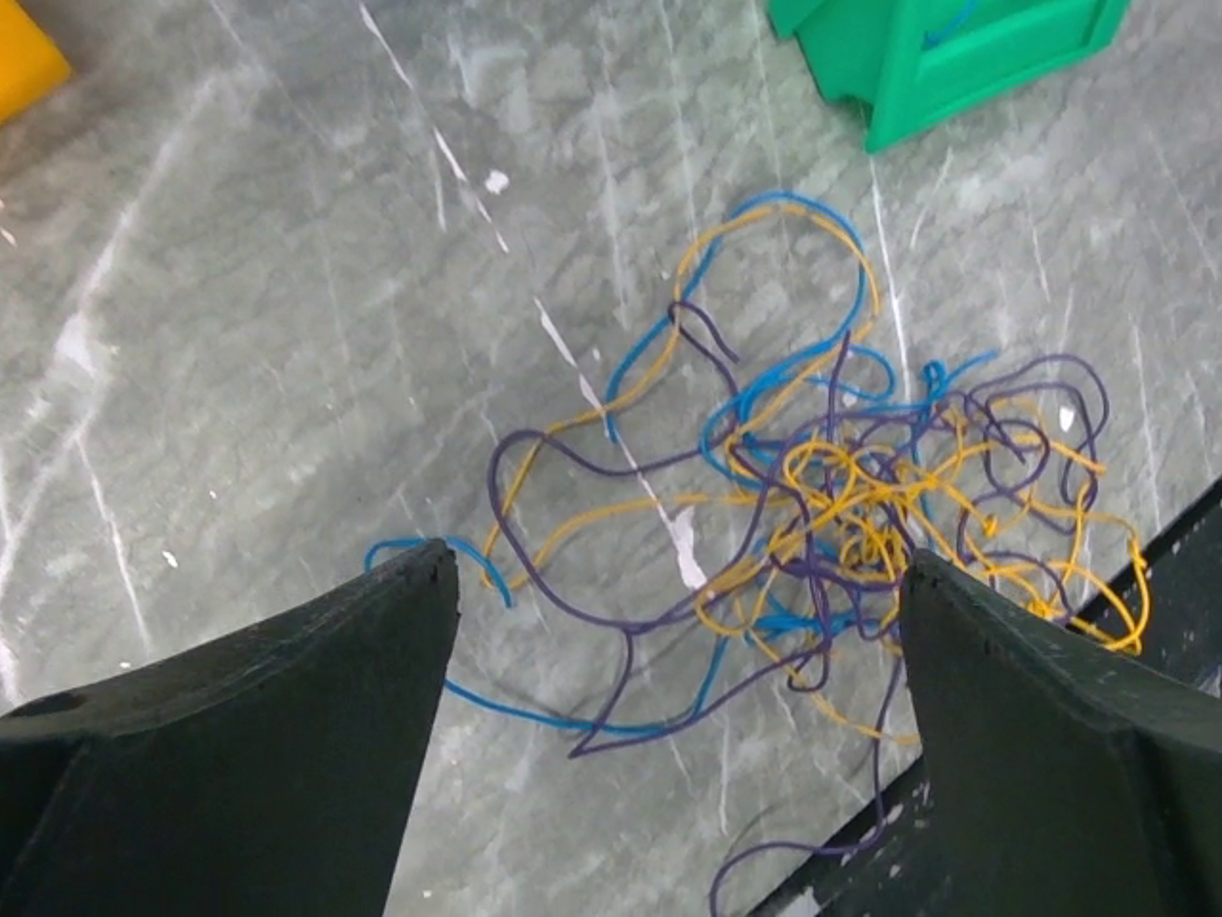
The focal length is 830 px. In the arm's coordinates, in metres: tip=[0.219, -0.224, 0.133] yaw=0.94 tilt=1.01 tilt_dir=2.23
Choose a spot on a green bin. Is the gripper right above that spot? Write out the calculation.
Green bin: at (913, 56)
Where the gripper would land: (538, 540)
Offset right in the image ≈ 0.099 m
Offset up in the image ≈ 0.150 m
Image right, in the arm's axes = (cos(yaw), sin(yaw)) = (cos(0.94), sin(0.94)) = (0.590, 0.808)
Image up, in the arm's axes = (-sin(yaw), cos(yaw)) = (-0.808, 0.590)
Move = offset right × image right + offset up × image up = 0.099 × (0.590, 0.808) + 0.150 × (-0.808, 0.590) = (-0.063, 0.168) m
Target = tip + move = (0.219, -0.224) + (-0.063, 0.168) = (0.156, -0.056) m
Length of the move = √((-0.063)² + 0.168²) = 0.179 m
Lined up (within 0.02 m)? 0.179 ≥ 0.02, so no
